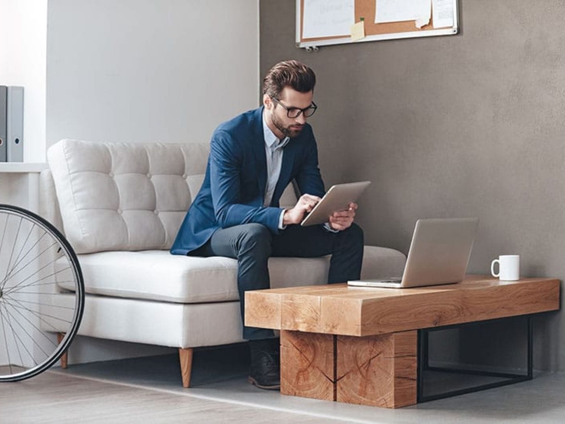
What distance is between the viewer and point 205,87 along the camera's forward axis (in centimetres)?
481

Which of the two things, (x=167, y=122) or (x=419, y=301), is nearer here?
(x=419, y=301)

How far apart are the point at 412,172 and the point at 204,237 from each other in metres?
1.05

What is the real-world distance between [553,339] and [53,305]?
1959 mm

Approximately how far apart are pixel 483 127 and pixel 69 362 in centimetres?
194

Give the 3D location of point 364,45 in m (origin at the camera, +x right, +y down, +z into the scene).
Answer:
(0.36, -0.74, 4.55)

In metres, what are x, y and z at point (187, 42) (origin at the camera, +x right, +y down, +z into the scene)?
(-0.44, -0.78, 4.73)

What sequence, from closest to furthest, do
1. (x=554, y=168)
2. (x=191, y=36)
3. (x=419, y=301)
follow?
(x=419, y=301), (x=554, y=168), (x=191, y=36)

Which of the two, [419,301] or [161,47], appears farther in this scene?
[161,47]

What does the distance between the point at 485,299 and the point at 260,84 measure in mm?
1929

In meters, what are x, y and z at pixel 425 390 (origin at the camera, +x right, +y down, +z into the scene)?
(0.50, 0.62, 3.59)

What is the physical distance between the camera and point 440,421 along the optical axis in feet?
9.92

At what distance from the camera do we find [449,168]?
14.0ft

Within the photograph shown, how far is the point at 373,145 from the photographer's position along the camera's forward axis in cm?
453

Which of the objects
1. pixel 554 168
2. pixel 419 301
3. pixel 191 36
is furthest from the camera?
pixel 191 36

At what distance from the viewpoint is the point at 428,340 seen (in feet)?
14.2

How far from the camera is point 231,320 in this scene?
11.9 feet

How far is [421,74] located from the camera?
4349mm

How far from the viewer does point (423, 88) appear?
4.35 m

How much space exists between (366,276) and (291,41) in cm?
133

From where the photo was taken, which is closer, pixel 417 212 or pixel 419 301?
pixel 419 301

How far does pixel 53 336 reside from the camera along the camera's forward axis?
417 cm

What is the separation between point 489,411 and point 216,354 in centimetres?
163
